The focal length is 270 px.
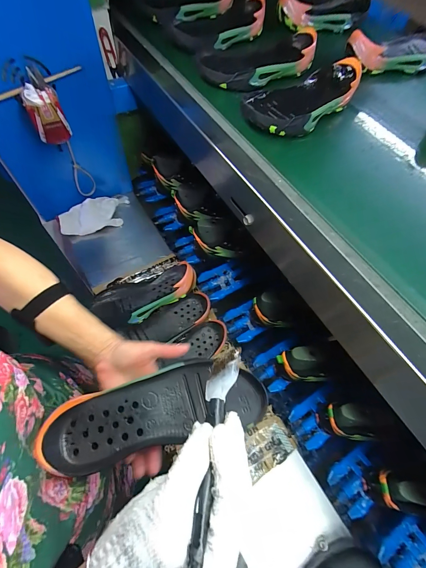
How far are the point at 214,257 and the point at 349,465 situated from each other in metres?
0.599

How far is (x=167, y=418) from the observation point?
1.119ft

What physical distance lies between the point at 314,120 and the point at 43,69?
542mm

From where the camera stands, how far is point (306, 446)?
0.612m

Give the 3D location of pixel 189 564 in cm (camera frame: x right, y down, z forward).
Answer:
(-1.6, 19.4, 18.9)

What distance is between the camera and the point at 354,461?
60.5 cm

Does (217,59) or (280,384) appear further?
(280,384)

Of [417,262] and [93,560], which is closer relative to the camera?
[93,560]

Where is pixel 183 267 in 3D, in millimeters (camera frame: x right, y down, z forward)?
(-75, -40, 681)

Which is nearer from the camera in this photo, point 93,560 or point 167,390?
point 93,560

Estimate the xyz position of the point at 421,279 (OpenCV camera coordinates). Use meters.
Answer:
(0.262, -0.006, 0.342)

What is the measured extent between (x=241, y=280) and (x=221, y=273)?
0.212ft

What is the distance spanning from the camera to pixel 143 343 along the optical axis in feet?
1.227

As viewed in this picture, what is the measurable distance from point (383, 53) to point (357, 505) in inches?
36.86

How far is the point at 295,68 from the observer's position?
1.755 feet

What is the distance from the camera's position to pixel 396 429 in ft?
1.725

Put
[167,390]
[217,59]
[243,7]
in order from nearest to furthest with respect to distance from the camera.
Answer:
1. [167,390]
2. [217,59]
3. [243,7]

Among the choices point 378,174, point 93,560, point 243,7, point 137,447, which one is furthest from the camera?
point 243,7

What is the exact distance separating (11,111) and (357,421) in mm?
999

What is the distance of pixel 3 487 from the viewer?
194 mm

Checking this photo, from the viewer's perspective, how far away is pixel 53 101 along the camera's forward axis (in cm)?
54.7

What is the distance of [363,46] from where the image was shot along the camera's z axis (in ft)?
1.826

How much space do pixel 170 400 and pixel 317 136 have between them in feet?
1.589
